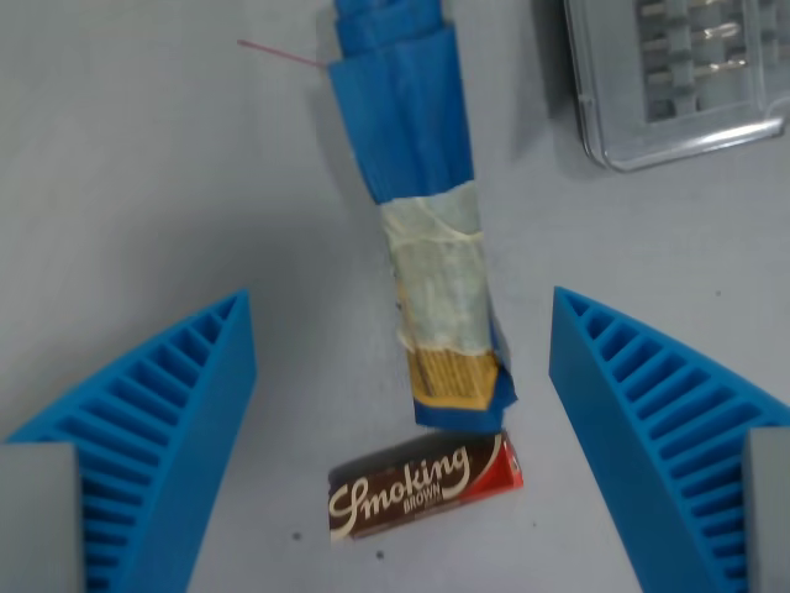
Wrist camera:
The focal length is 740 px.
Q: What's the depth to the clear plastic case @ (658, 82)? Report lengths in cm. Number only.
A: 22.6
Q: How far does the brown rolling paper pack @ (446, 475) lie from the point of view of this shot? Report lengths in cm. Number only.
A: 28.6
